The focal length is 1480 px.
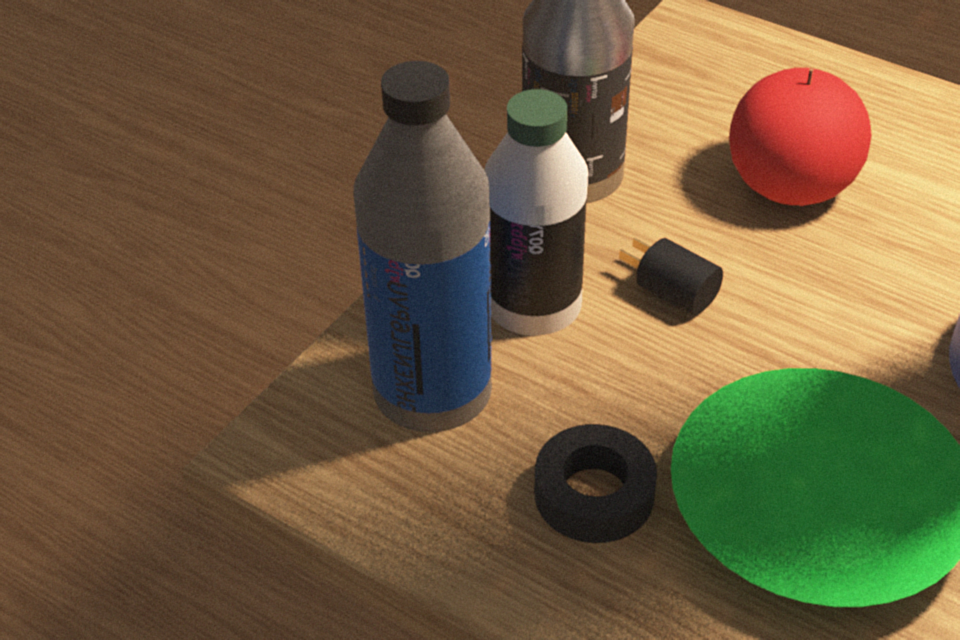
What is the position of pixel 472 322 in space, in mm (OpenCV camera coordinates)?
(-4, 1, 723)

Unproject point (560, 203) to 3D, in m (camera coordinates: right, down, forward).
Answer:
(0.041, -0.059, 0.750)

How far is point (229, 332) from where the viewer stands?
213.4cm

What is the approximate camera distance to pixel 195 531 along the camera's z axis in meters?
1.885

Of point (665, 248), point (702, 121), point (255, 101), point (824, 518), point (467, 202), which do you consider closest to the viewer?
point (467, 202)

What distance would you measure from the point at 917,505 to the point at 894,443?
37 mm

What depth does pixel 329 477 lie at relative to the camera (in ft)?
2.449

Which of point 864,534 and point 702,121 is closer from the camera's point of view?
point 864,534

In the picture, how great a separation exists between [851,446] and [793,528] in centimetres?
6.3

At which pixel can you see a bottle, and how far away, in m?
(536, 218), 0.754 m

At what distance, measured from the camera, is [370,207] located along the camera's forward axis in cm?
67.4

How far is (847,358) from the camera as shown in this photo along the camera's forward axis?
799 mm

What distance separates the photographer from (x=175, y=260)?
224.3 cm

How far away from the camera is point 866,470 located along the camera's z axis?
0.739 meters

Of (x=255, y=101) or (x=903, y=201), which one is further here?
(x=255, y=101)

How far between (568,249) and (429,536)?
169 mm

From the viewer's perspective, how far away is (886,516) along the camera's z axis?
71.9 cm

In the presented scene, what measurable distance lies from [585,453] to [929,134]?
0.354m
